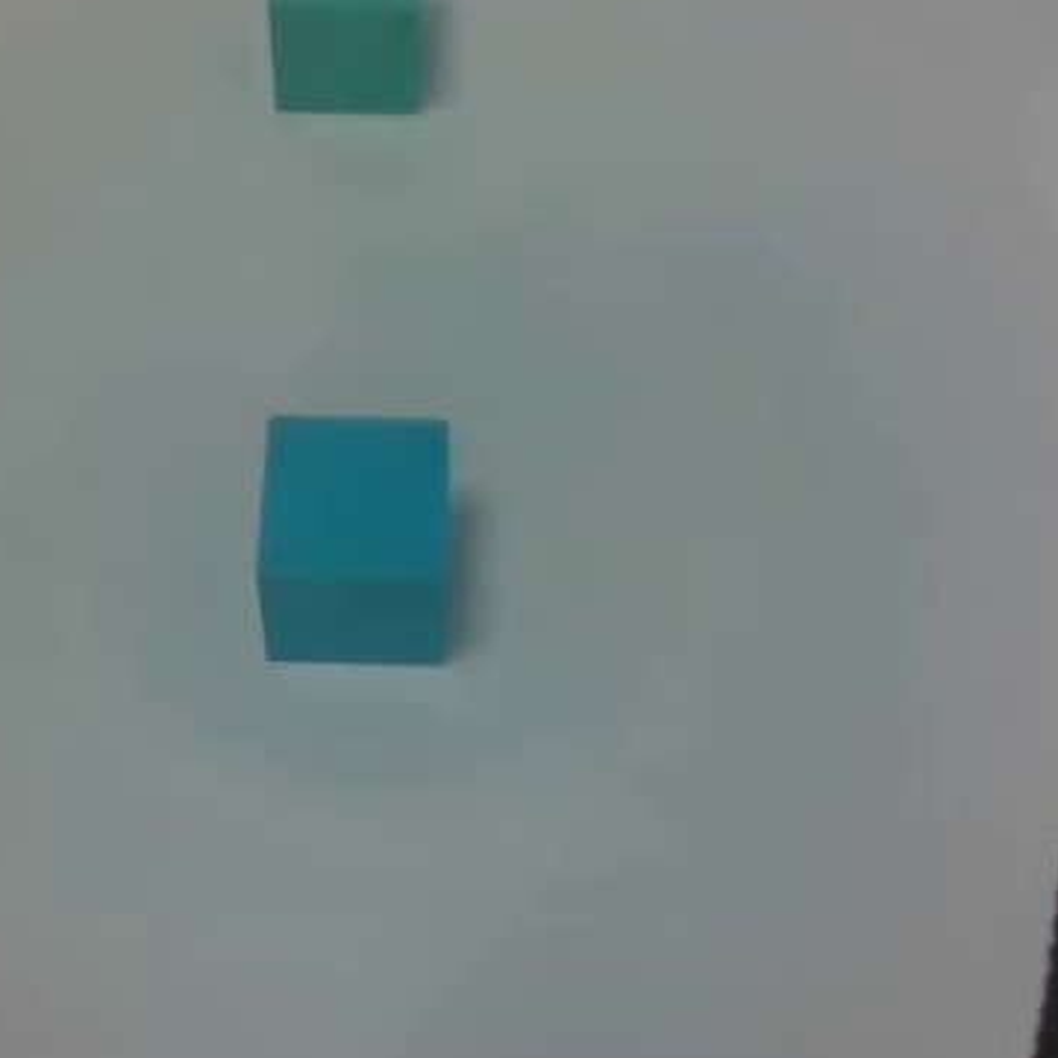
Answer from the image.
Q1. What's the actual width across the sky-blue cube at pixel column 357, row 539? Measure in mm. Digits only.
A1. 40

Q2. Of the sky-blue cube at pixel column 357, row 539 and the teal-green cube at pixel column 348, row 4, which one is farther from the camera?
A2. teal-green cube

